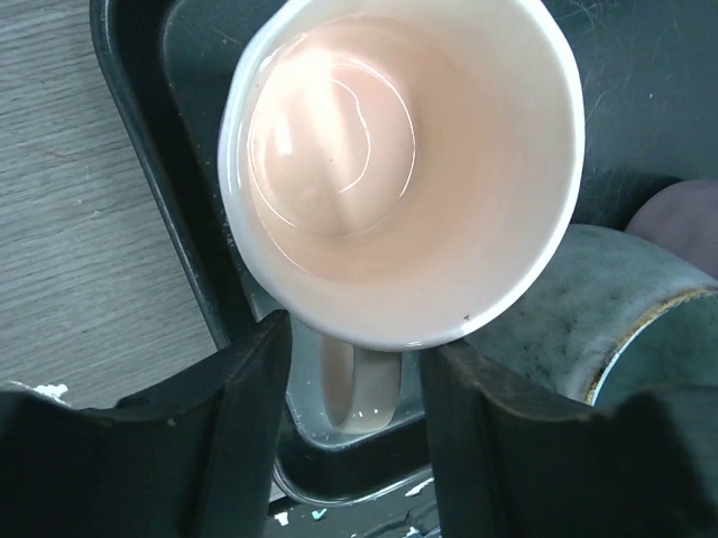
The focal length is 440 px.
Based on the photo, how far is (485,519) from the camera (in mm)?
76

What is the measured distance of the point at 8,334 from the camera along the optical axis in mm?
164

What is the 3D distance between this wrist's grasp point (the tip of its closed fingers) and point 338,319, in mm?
40

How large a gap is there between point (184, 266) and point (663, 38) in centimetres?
24.1

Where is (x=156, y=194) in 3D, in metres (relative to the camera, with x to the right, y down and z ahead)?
(-0.066, -0.025, 0.142)

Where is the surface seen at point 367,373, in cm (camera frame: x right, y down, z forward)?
(0.2, 2.9, 12.3)

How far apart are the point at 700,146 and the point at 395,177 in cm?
18.4

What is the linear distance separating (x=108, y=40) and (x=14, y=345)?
0.119 metres

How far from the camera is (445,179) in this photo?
15.4 cm

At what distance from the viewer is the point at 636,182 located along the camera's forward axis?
9.05 inches

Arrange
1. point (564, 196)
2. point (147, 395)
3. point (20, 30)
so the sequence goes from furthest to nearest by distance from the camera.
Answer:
point (20, 30) → point (564, 196) → point (147, 395)

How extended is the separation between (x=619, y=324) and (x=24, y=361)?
21.5cm

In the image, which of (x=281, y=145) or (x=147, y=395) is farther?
(x=281, y=145)

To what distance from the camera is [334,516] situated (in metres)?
0.237

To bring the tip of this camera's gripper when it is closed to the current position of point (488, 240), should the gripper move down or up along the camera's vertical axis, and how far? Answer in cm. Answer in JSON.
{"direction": "up", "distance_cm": 2.6}

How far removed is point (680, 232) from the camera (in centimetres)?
20.3

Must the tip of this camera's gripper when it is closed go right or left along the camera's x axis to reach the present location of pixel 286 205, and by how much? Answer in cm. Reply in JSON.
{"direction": "left", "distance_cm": 2.5}

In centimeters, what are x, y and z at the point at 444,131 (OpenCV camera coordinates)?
(3.0, -4.8, 15.2)

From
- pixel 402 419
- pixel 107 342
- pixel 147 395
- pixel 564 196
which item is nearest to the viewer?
pixel 147 395

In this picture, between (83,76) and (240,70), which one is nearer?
(240,70)

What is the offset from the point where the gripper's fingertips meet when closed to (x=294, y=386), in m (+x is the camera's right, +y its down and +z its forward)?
(-0.028, 0.037, 0.057)

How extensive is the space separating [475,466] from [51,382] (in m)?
0.173

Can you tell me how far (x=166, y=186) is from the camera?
14.3cm

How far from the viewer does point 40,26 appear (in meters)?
0.140

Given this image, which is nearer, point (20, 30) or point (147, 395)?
point (147, 395)

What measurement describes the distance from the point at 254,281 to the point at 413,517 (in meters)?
0.173

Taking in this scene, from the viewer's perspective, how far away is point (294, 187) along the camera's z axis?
16.6 cm
